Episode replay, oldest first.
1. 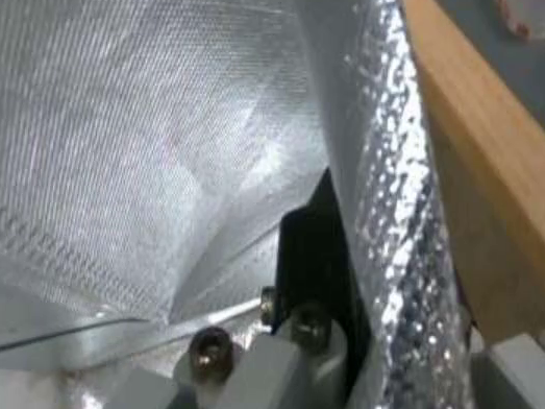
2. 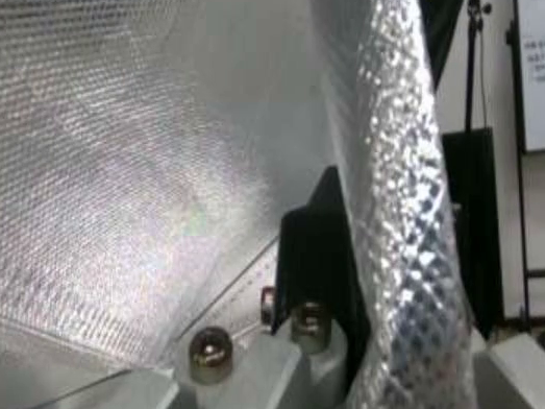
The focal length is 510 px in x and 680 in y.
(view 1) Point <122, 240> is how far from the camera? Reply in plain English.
From the look of it, point <122, 240> is 18.7 cm from the camera.

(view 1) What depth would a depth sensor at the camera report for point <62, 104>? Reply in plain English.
The estimated depth of point <62, 104> from the camera is 15.6 cm.

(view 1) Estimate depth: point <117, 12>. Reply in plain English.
Point <117, 12> appears at a camera distance of 14.6 cm.

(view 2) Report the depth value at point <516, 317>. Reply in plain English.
The depth of point <516, 317> is 258.5 cm.

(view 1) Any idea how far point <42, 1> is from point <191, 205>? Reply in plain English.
From point <42, 1> to point <191, 205> it is 7.1 cm.

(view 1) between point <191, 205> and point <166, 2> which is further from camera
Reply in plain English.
Ranking point <191, 205> and point <166, 2> by depth, the farther comes out as point <191, 205>.

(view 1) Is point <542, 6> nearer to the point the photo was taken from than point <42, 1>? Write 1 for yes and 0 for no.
0

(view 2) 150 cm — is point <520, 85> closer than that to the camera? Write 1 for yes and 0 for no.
0

